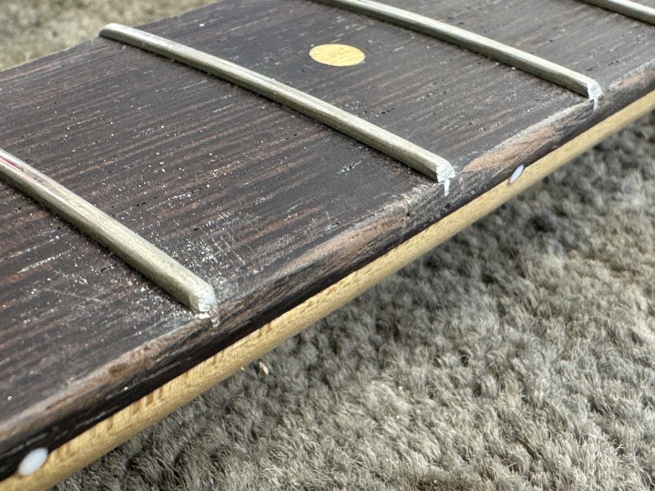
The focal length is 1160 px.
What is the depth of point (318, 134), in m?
0.12
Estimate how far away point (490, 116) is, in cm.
12.3
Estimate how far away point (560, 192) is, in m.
0.17
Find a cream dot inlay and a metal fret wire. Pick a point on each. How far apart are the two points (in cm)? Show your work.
Cream dot inlay: pixel (337, 55), depth ~ 13.5 cm
Metal fret wire: pixel (291, 99), depth ~ 12.4 cm
Gap in the image plane ~ 0.8 cm
Depth gap = 13.5 - 12.4 = 1.1 cm
Distance = sqrt(gap in the image plane**2 + depth gap**2) = sqrt(0.8**2 + 1.1**2) = 1.4 cm
